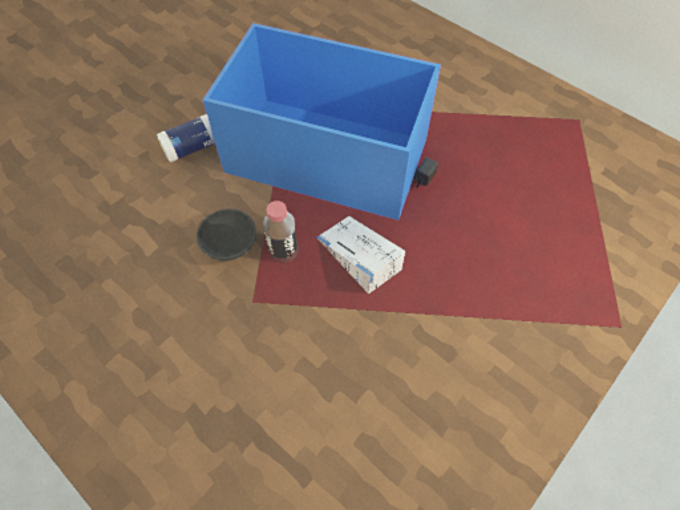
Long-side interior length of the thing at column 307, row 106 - 326 millimeters
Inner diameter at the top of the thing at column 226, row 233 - 93 millimeters
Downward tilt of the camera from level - 59°
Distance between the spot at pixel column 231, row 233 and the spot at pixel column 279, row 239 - 132 millimeters
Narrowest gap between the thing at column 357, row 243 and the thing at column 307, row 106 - 20 millimeters
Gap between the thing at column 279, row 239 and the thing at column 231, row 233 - 21 millimeters
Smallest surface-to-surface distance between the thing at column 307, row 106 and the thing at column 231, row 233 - 88 millimeters
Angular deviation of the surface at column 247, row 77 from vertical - 0°
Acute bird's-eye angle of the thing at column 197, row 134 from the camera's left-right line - 31°
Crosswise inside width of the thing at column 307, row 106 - 187 millimeters
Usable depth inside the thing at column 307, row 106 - 173 millimeters
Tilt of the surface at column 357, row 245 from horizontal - 24°
